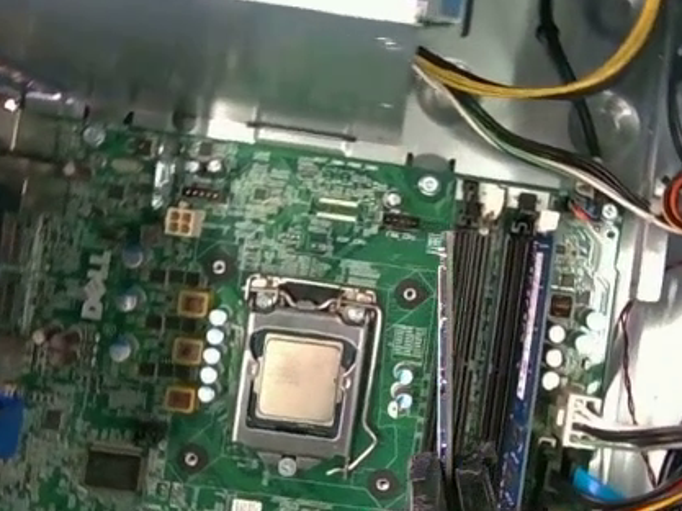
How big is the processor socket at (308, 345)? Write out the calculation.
Real size ≈ 6.8 cm
Endpoints: (296, 458), (316, 283)
Size in pixels = sqrt((316 - 296)^2 + (458 - 283)^2) = 176 px
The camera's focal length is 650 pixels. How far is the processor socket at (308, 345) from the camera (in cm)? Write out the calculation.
Distance = focal length * real size / size in pixels = 650 * 6.8 / 176 = 25.1 cm
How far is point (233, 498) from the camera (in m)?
0.25
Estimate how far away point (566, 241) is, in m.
0.26
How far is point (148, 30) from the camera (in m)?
0.14
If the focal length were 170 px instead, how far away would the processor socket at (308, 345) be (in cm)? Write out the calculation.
Distance = focal length * real size / size in pixels = 170 * 6.8 / 176 = 6.6 cm
